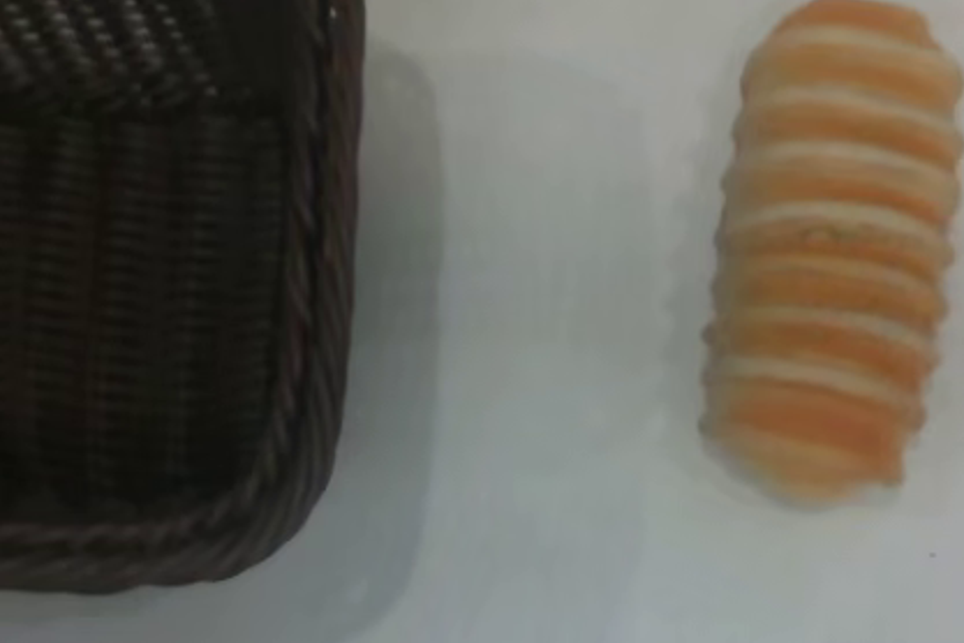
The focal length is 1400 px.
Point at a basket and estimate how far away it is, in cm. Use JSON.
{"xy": [63, 121], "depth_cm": 44.2}
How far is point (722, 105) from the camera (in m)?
0.436
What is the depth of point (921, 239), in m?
0.374
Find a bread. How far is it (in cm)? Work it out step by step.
Position in the image: (840, 183)
Opposite edges: (809, 501), (862, 2)
Span in the image = √((862 - 809)² + (501 - 2)²) = 502 px
Actual span ≈ 14.4 cm
Distance = focal length × actual span / span in the image = 1400 × 14.4 / 502 = 40.2 cm
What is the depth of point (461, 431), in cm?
41.3
